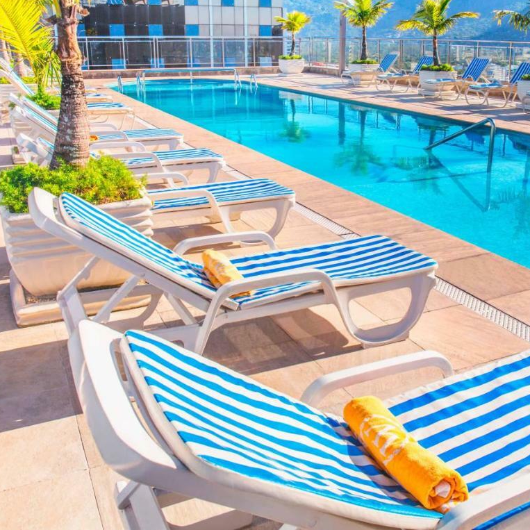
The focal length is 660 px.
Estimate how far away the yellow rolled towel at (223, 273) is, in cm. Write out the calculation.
Edge pixels: (204, 250), (242, 296)
Physical span: about 27.3 cm
Span in the image = sqrt((242 - 204)^2 + (296 - 250)^2) = 60 px
Distance from the camera = focal length * physical span / span in the image = 660 * 27.3 / 60 = 300.3 cm
